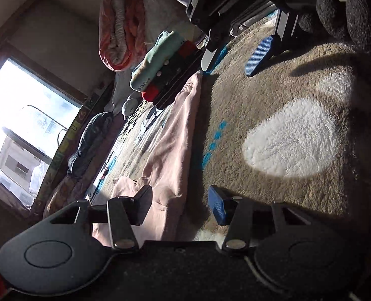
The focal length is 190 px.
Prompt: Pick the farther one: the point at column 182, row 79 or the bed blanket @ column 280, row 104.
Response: The point at column 182, row 79 is further.

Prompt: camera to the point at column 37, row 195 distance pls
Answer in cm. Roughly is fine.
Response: I'd say 137 centimetres.

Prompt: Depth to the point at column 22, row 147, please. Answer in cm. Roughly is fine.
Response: 140 centimetres.

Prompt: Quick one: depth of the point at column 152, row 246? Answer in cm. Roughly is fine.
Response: 6 centimetres or so.

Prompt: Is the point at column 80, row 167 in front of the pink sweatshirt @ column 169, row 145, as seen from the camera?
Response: no

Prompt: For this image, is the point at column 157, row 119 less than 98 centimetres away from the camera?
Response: yes

